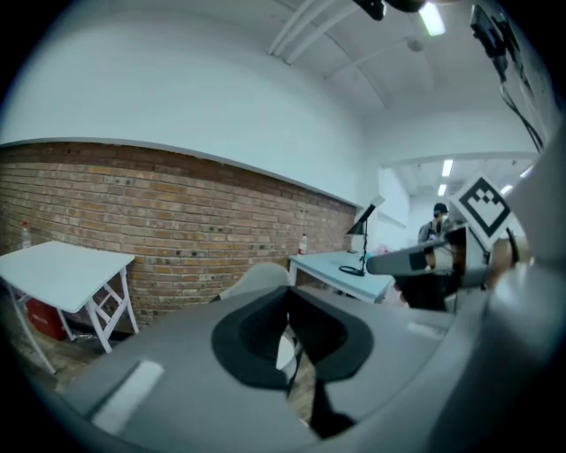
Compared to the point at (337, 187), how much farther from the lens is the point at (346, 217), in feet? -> Close to 1.3 feet.
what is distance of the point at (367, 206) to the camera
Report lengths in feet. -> Estimated at 5.9 feet.
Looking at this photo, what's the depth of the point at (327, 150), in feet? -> Estimated at 4.2 feet.
